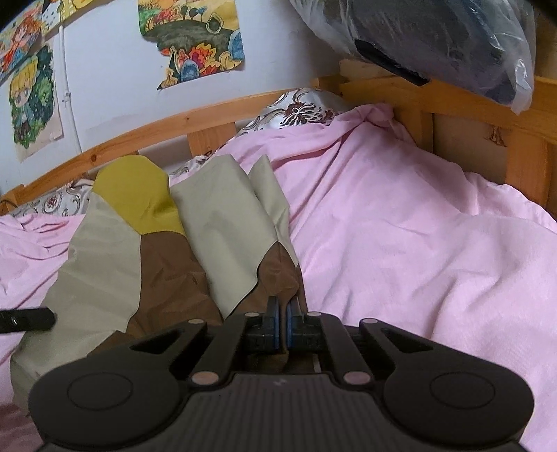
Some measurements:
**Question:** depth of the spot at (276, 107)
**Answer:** ~44.5 cm.

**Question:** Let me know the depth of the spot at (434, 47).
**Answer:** ~12.3 cm.

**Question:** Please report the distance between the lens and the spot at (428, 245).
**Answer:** ~17.6 cm.

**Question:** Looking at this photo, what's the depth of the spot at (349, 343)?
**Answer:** ~7.1 cm.

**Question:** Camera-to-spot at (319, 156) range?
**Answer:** ~32.1 cm.

